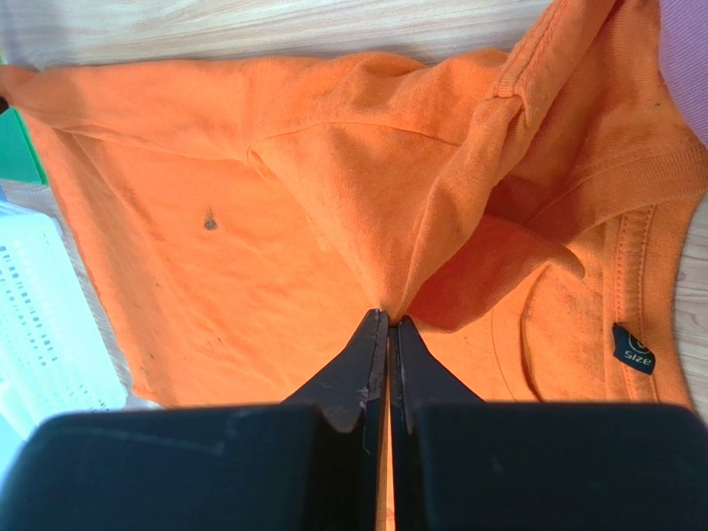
| the orange shirt at (291,244) camera range (cm) | 31.9 |
| estimated depth of the point at (627,346) (cm) | 18.4 |
| the point at (217,349) camera distance (cm) | 44.8 |
| depth at the point at (544,231) (cm) | 18.4 |
| the point at (29,184)-the point at (245,339) closer to camera | point at (245,339) |
